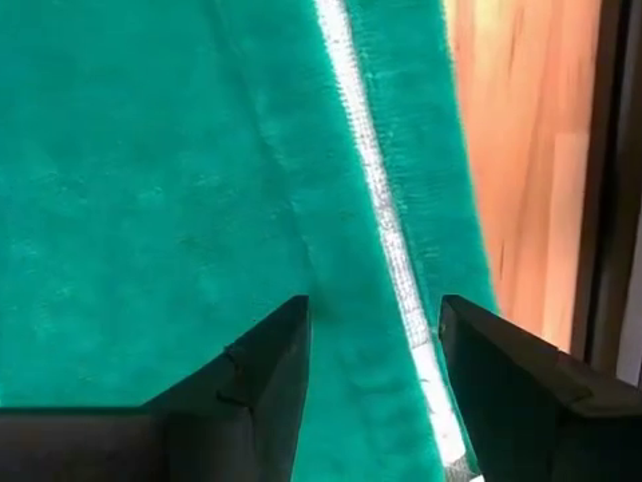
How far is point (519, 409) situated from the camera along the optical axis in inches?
2.66

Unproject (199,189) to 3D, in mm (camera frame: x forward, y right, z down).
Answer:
(108, -30, -13)

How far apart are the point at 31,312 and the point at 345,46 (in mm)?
103

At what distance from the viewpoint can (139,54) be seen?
0.319 ft

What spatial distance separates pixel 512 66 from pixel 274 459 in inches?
4.08

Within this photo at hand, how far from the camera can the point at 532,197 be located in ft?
0.386

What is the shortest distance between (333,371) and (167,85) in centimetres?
8.8

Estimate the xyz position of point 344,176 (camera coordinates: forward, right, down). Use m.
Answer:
(0.110, 0.006, -0.016)

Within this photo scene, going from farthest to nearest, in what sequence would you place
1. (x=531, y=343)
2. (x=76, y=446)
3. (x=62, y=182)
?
(x=62, y=182), (x=531, y=343), (x=76, y=446)

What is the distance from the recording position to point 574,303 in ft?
0.415

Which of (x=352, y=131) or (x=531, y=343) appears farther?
(x=352, y=131)

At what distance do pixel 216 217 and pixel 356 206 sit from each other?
0.036m

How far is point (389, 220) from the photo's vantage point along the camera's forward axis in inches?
4.52

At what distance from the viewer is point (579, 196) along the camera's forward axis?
11.6 cm

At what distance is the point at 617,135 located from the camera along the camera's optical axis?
107 millimetres

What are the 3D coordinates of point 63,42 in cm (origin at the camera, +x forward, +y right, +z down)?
(9.5, -5.5, -4.3)

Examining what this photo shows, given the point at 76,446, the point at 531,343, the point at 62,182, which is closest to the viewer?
the point at 76,446

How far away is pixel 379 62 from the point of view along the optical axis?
0.102 meters

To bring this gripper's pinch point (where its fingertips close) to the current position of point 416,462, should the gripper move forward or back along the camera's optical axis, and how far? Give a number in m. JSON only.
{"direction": "forward", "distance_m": 0.033}

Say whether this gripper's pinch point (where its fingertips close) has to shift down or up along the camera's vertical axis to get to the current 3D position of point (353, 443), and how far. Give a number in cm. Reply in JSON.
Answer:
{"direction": "down", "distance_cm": 4.6}

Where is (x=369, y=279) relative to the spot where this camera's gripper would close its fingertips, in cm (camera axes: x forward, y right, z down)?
(1.1, -0.2, -0.8)

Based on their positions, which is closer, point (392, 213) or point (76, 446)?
point (76, 446)

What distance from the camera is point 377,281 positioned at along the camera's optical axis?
12.0 centimetres

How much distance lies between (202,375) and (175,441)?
0.030 metres

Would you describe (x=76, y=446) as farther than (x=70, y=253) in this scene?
No

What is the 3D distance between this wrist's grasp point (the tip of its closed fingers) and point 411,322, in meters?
0.020

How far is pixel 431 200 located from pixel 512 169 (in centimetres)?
2.4
